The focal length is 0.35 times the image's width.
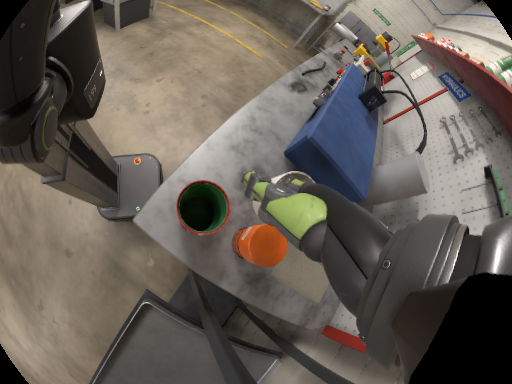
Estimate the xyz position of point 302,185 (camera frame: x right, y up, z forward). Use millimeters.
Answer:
(38, 5, 141)

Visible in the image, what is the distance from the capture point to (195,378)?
323 mm

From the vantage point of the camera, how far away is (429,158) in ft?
1.693

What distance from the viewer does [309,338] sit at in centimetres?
55.8

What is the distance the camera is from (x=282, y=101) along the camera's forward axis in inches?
23.40

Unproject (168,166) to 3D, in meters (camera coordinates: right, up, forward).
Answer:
(-0.647, 0.189, 1.210)

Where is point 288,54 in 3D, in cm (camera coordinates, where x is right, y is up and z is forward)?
(51.4, 217.6, 222.4)

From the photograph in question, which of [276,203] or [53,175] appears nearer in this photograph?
[276,203]

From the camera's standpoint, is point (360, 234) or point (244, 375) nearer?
point (360, 234)

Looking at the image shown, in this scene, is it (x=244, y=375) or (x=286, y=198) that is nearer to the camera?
(x=286, y=198)

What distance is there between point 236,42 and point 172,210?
253.6 cm

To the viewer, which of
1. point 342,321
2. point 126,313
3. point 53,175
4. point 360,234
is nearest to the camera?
point 360,234

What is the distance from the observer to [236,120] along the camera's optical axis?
494 millimetres

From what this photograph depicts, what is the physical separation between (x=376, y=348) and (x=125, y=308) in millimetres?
1475

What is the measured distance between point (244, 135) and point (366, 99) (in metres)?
0.588

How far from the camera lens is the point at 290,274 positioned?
1.490 feet

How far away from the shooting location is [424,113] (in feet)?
2.143

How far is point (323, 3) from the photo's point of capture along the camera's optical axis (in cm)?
173.9

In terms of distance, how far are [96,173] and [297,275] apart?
0.846 m

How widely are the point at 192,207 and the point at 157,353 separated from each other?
1.517ft

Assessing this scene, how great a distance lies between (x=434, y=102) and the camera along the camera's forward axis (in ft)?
1.950

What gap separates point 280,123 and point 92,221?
135.0cm

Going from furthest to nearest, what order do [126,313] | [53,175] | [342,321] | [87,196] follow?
[126,313] → [87,196] → [342,321] → [53,175]
